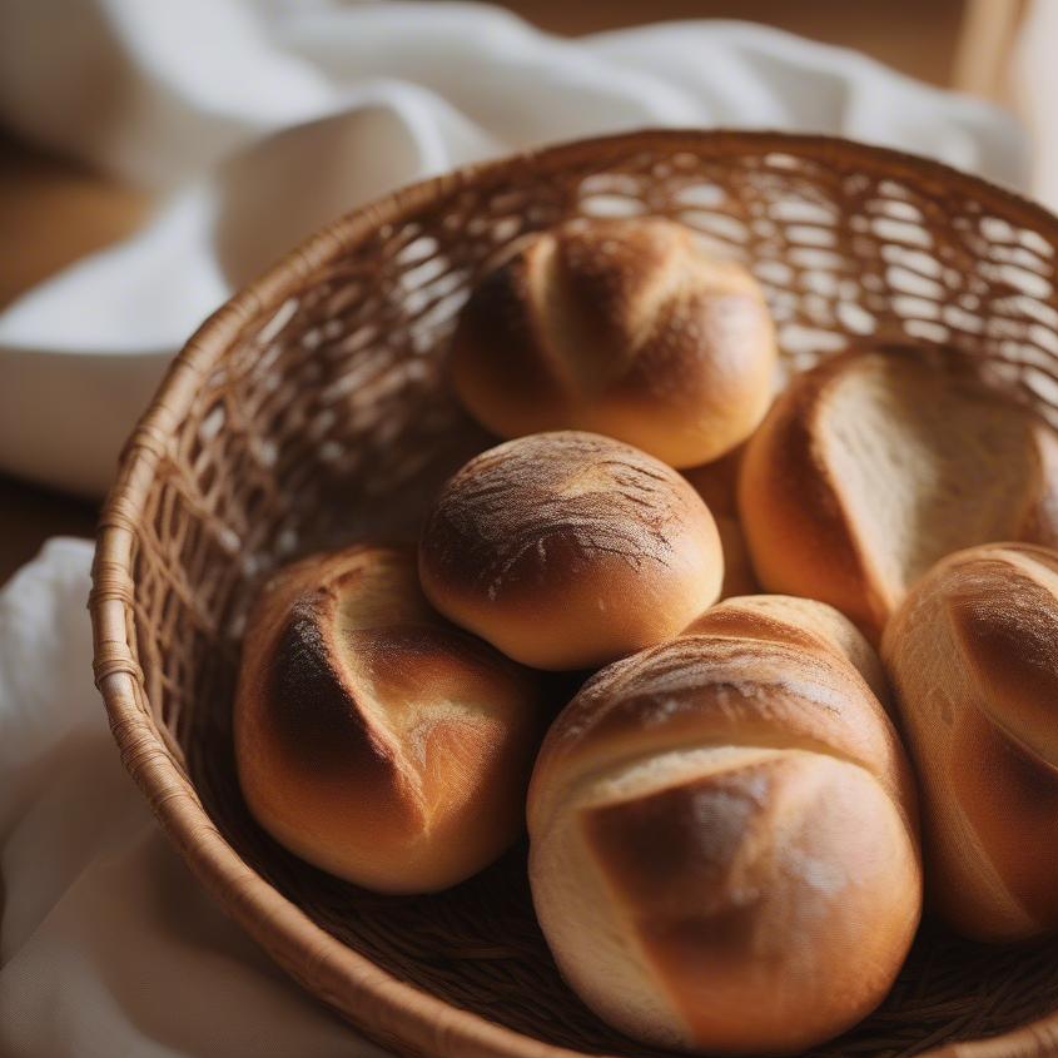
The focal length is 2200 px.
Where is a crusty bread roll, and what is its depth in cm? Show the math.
Location: (728, 837)
Edges: (711, 1052), (746, 601)
Size in the image = √((746 − 711)² + (1052 − 601)²) = 452 px
Real size ≈ 9.8 cm
Depth = focal length × real size / size in the image = 2200 × 9.8 / 452 = 47.7 cm
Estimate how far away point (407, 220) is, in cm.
62.2
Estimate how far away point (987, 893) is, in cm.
50.8
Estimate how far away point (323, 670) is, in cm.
51.4
